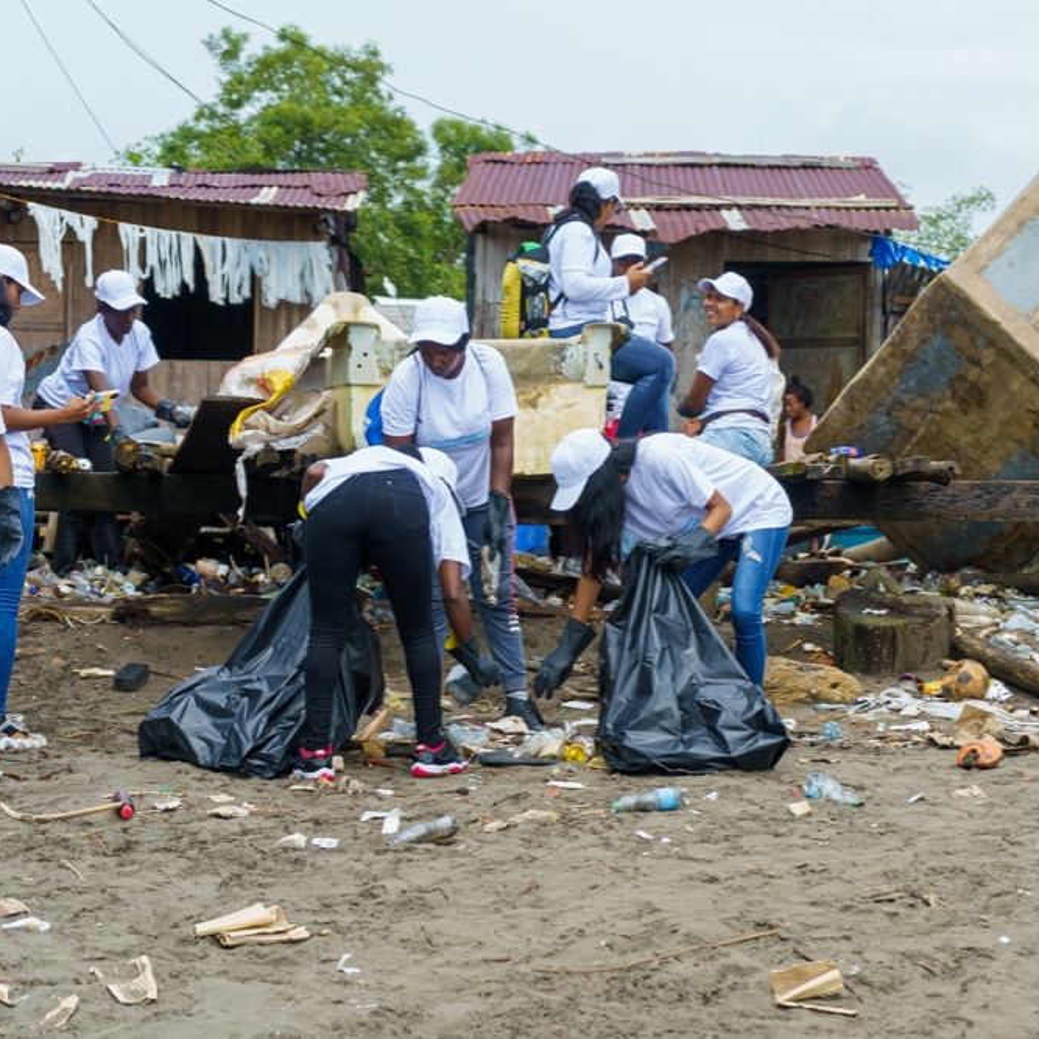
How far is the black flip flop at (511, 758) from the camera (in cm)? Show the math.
Edges: (474, 757), (557, 757)
True size ≈ 30.5 cm
Apparent size = 557 - 474 = 83 px
Focal length ≈ 1390 px
Depth = focal length * true size / apparent size = 1390 * 30.5 / 83 = 510.8 cm
